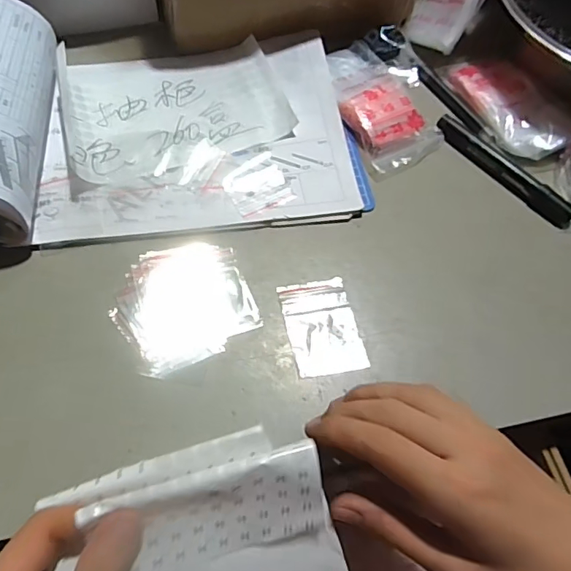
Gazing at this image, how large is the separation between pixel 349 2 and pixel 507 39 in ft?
0.512

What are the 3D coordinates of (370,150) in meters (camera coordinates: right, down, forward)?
(0.070, -0.115, 0.412)

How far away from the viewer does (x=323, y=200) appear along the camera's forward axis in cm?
38.9

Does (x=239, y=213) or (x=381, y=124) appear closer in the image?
(x=239, y=213)

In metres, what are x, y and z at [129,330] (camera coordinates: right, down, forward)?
(-0.111, 0.032, 0.325)

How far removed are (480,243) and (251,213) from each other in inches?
7.16

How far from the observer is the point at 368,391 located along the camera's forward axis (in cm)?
28.4

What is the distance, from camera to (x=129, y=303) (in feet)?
1.095

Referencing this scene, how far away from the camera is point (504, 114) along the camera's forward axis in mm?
435

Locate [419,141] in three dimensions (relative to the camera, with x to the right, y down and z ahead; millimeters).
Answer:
(113, -125, 424)

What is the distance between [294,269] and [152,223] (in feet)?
0.391

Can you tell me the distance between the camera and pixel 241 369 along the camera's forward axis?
32.7 cm

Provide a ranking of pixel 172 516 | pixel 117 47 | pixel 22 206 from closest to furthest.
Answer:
pixel 172 516
pixel 22 206
pixel 117 47

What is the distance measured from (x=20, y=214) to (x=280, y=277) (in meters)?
0.195

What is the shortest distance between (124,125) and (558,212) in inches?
14.66

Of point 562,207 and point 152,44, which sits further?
point 152,44

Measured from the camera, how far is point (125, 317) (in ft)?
1.077

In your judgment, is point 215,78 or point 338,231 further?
point 215,78

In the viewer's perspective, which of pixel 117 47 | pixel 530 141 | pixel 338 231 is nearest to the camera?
pixel 338 231

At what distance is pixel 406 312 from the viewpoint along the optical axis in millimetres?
353

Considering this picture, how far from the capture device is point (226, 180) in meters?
0.396

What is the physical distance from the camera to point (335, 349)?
33.0 centimetres

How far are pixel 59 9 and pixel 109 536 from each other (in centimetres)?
48.1
